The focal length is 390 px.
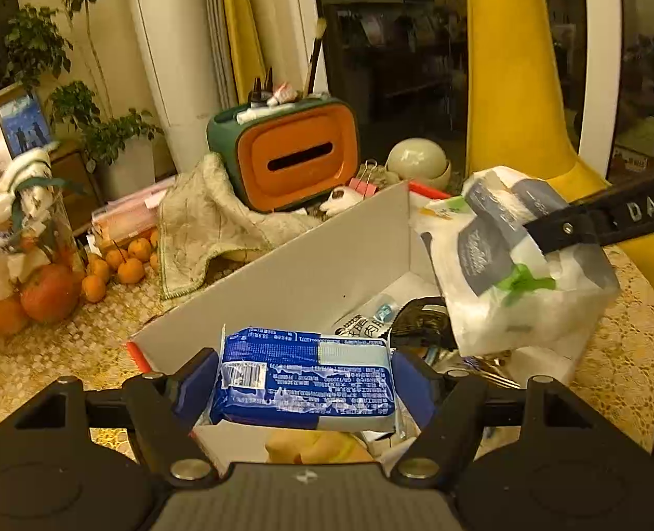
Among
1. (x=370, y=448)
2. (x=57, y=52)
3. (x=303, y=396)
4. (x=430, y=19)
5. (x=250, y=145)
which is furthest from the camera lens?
(x=430, y=19)

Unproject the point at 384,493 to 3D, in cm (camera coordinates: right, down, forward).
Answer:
(1.0, 3.7, 5.4)

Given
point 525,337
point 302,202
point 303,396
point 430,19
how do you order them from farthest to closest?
point 430,19, point 302,202, point 525,337, point 303,396

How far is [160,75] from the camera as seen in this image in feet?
4.438

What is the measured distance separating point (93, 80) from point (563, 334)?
5.867 ft

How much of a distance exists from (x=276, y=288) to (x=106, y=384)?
0.206 meters

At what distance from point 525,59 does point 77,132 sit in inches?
64.74

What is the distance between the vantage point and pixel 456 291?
0.555ft

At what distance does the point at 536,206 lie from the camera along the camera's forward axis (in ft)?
0.521

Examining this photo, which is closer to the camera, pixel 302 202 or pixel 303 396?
pixel 303 396

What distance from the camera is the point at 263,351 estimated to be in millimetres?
140

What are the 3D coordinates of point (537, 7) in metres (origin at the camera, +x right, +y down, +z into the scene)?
(0.313, -0.372, 0.410)

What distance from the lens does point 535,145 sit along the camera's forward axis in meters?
0.505

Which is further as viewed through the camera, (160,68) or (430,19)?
(430,19)

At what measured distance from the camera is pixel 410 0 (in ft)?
6.044

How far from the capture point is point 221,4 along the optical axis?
1194mm

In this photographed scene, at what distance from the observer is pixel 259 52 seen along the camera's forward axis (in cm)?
136.9

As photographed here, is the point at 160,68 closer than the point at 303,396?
No

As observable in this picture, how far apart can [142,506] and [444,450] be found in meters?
0.053

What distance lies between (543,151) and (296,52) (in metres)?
1.199

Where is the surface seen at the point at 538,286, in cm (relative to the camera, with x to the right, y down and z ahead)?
(8.8, 0.9, 14.4)

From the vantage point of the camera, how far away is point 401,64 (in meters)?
2.173

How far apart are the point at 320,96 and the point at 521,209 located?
0.414m
